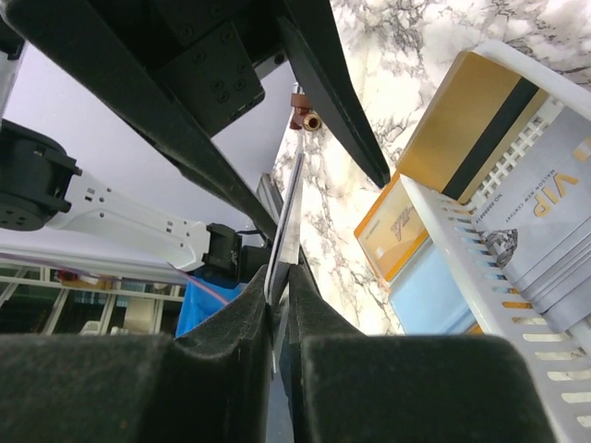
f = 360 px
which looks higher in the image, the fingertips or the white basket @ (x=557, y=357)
The fingertips

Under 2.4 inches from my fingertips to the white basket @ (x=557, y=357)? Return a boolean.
False

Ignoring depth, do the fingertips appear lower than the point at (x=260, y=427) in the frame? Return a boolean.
False

